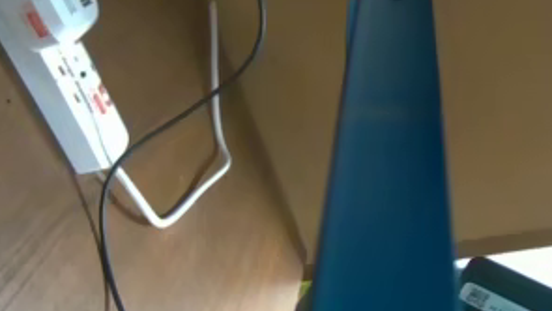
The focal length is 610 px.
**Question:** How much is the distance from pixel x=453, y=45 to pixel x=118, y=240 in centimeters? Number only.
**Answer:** 50.6

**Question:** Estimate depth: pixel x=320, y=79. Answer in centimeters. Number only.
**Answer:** 89.0

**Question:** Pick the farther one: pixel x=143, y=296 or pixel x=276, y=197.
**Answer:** pixel x=276, y=197

